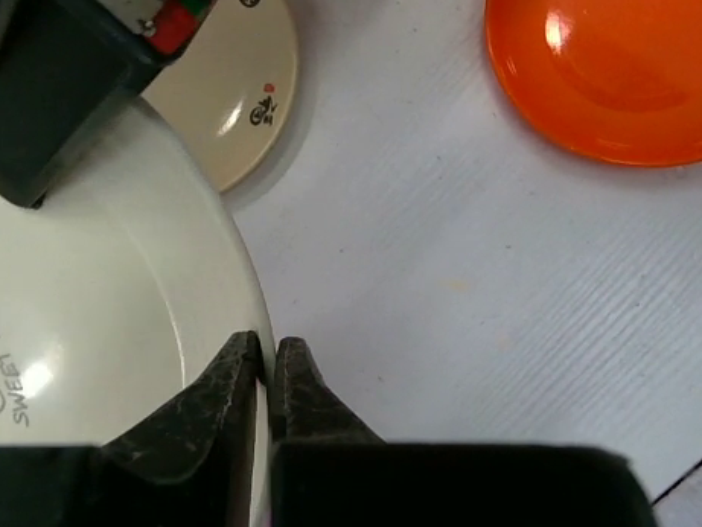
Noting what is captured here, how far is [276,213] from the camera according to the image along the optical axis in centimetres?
33.6

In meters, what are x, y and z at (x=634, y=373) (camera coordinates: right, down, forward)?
(0.138, 0.054, 0.304)

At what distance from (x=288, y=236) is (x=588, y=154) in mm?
156

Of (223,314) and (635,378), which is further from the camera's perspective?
(635,378)

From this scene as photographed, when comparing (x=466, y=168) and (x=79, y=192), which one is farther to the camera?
(x=466, y=168)

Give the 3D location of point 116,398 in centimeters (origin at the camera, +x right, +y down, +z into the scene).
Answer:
(-6.6, 3.8, 16.2)

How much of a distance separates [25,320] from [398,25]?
0.819 ft

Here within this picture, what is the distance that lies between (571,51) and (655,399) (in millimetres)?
175

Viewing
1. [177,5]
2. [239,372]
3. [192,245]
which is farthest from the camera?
[192,245]

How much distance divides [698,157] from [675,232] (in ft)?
0.118

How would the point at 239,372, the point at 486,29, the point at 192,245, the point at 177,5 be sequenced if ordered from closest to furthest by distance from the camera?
the point at 177,5
the point at 239,372
the point at 192,245
the point at 486,29

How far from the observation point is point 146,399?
0.164m

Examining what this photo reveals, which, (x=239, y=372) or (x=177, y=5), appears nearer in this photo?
(x=177, y=5)

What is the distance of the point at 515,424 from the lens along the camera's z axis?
0.312 m

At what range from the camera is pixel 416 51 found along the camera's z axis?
1.065ft

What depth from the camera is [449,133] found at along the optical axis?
0.321 m

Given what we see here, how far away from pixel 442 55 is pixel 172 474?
0.297 meters

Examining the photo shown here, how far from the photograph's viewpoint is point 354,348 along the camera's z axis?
1.072 ft

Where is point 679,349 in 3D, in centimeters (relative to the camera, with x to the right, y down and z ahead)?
(15.7, 4.2, 30.1)

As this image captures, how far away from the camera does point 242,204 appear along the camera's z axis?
0.339 meters

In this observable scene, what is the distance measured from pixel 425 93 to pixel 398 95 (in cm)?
1.4

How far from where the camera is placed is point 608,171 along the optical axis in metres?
0.307

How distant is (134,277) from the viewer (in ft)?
0.526
